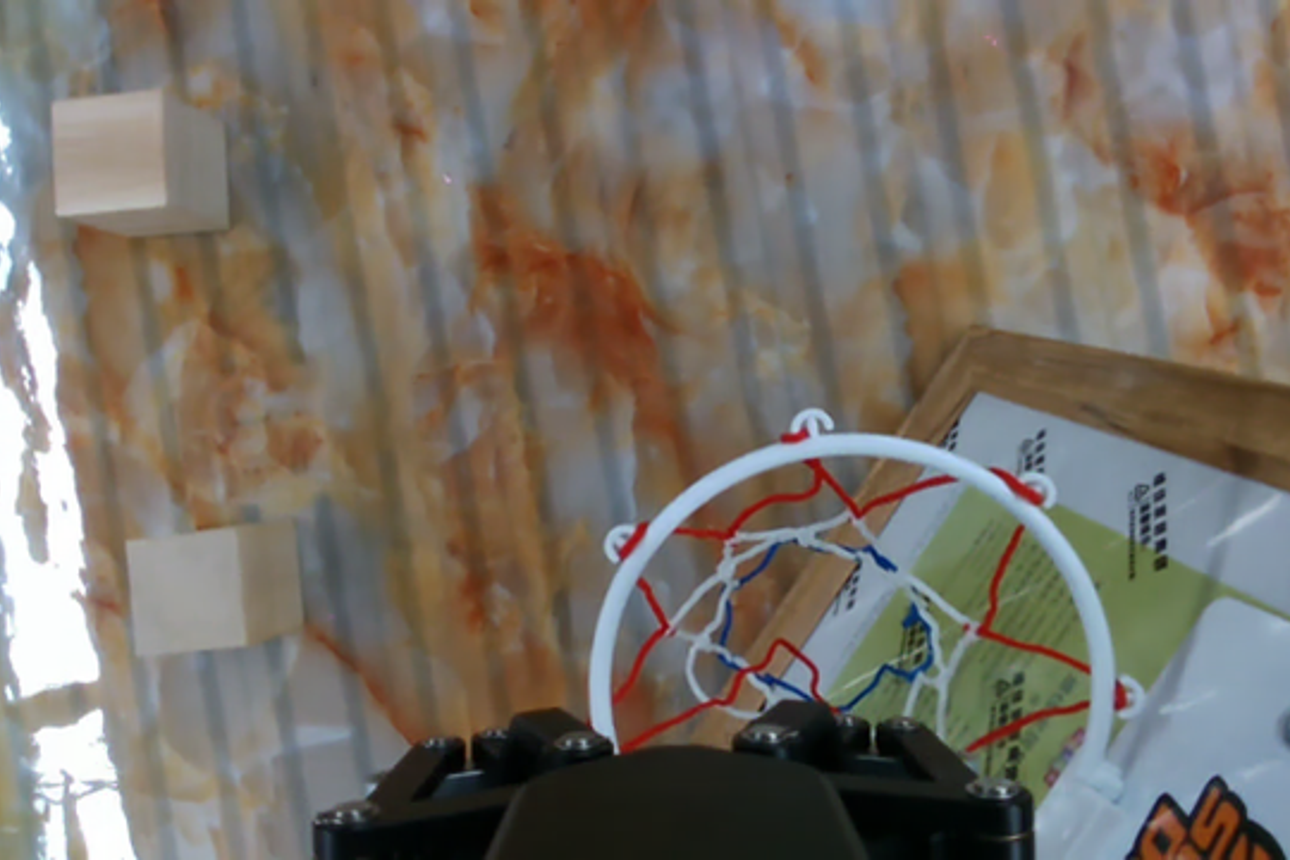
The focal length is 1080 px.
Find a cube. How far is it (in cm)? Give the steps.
Pixel: (142, 187)
Endpoints: (135, 93), (144, 236)
Apparent span = sqrt((144 - 135)^2 + (236 - 93)^2) = 143 px
Real span: about 7.2 cm
Depth = focal length * real span / apparent span = 1080 * 7.2 / 143 = 54.4 cm
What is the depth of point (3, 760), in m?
0.614
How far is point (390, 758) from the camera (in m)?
0.586
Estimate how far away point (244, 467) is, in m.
0.596
